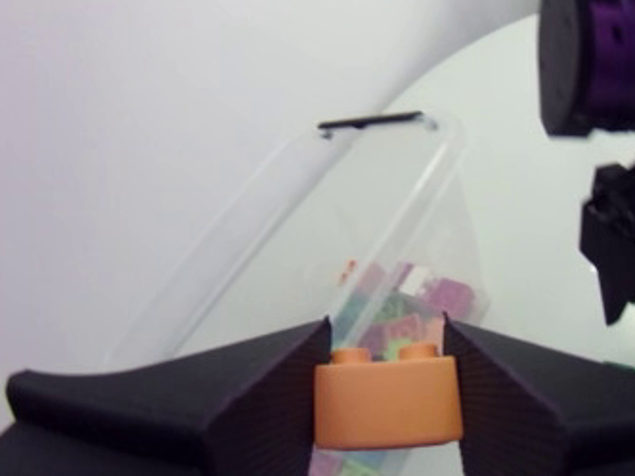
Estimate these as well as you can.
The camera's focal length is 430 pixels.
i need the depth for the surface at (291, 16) 63.1 centimeters, roughly.
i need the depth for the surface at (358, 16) 71.2 centimeters, roughly.
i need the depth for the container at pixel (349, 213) 42.5 centimeters, roughly.
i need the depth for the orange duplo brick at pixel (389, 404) 8.8 centimeters, roughly.
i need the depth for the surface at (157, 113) 53.7 centimeters, roughly.
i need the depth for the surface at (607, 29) 9.8 centimeters, roughly.
